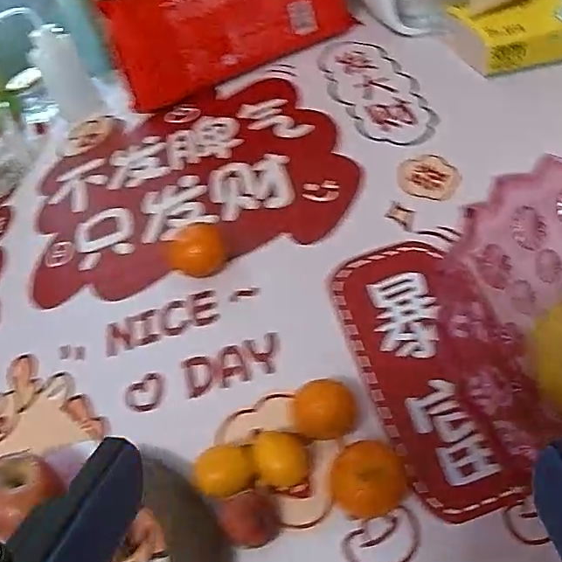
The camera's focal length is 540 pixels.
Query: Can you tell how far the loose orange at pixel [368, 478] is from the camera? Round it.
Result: Roughly 28 centimetres
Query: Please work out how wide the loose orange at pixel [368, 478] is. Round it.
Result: Roughly 4 centimetres
